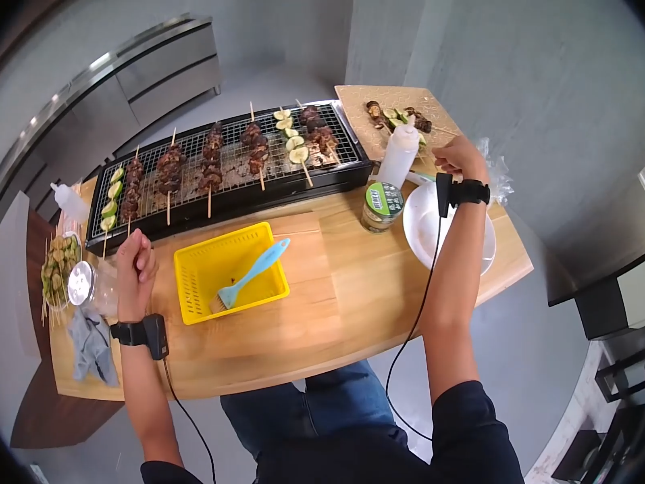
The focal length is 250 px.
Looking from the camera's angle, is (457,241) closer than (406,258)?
Yes

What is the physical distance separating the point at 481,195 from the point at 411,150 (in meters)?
0.131

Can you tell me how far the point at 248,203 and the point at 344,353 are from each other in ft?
1.036

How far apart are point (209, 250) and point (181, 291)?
0.078m

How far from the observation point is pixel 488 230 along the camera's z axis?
1.345 feet

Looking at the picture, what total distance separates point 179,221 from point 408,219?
433mm

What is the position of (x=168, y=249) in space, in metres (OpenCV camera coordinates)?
(-0.287, 0.015, 0.398)

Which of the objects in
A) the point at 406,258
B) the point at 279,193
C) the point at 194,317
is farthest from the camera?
the point at 279,193

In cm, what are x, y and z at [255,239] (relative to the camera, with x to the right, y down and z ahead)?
(-10.3, -0.4, 37.3)

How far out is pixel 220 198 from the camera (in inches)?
17.87

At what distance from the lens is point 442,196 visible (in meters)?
0.355

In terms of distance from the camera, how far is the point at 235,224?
0.431 metres

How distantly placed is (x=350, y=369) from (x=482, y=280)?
0.336 m

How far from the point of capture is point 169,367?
319mm

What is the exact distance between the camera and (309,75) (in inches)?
75.06

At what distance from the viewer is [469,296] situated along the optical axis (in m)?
0.301

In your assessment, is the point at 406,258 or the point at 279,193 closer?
the point at 406,258

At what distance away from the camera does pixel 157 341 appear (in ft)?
0.948

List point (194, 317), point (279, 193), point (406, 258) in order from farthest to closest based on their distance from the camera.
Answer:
1. point (279, 193)
2. point (406, 258)
3. point (194, 317)

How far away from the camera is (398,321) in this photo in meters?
0.373

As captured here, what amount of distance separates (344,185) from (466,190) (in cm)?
23.9

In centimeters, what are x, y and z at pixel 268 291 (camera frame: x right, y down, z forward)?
(-8.3, 7.6, 37.0)
